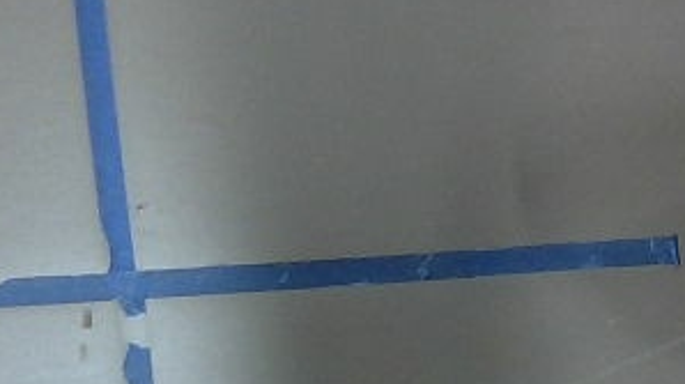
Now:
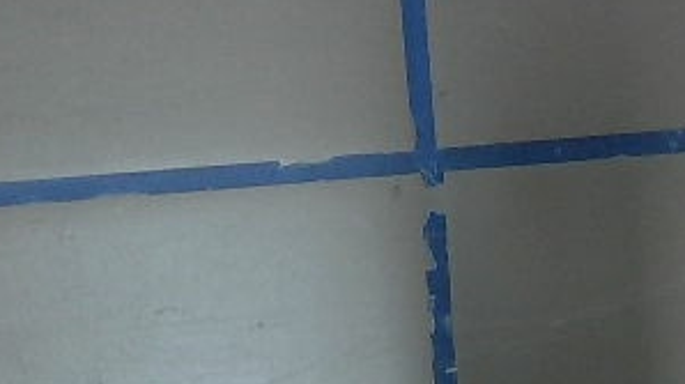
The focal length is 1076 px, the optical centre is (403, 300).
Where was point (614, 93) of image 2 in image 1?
[350, 208]
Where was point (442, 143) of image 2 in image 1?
[142, 265]
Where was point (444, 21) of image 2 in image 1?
[138, 120]
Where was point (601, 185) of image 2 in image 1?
[337, 316]
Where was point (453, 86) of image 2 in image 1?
[153, 197]
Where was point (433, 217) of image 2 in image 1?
[134, 351]
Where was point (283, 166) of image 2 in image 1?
out of view
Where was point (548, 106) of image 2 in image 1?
[270, 223]
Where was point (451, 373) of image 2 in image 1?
out of view
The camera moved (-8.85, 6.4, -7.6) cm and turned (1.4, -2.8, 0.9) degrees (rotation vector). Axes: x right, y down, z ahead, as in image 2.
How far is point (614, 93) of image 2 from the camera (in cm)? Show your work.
Same point in image 1: (350, 208)
Lens distortion: small
Without the rotation = (350, 208) rotated by (-1.4, 2.8, -0.9) degrees = (401, 235)
Parallax in x = 401 − 614 = -213 px
Pixels from centre = 401 − 403 = -2 px
Depth = (focal length × move right − pixels from centre × move ahead) ÷ parallax = (1076 × (-8.85) − (-2) × (-7.6)) ÷ (-213) = (-9522.6 − 15.2) ÷ (-213) = -9537.8 ÷ (-213) = 44.8 cm
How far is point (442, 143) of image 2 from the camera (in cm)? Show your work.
Same point in image 1: (142, 265)
Lens distortion: small
Without the rotation = (142, 265) rotated by (-1.4, 2.8, -0.9) degrees = (197, 295)
Parallax in x = 197 − 442 = -245 px
Pixels from centre = 197 − 403 = -206 px
Depth = (focal length × move right − pixels from centre × move ahead) ÷ parallax = (1076 × (-8.85) − (-206) × (-7.6)) ÷ (-245) = (-9522.6 − 1565.6) ÷ (-245) = -11088.2 ÷ (-245) = 45.3 cm
